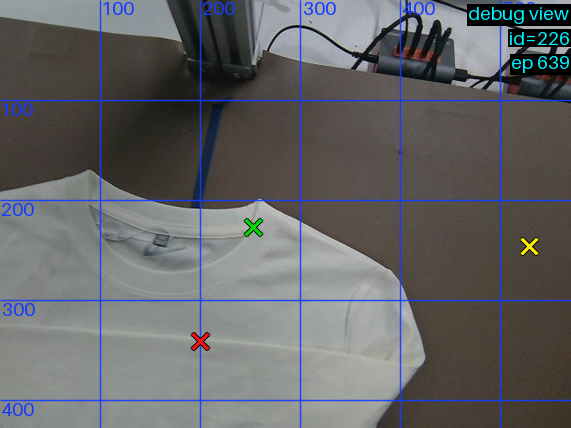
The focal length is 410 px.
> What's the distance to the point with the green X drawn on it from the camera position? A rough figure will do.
390 millimetres
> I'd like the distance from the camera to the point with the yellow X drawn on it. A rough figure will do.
390 millimetres
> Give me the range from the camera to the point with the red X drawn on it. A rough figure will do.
372 millimetres
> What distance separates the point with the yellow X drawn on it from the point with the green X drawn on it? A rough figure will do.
263 millimetres
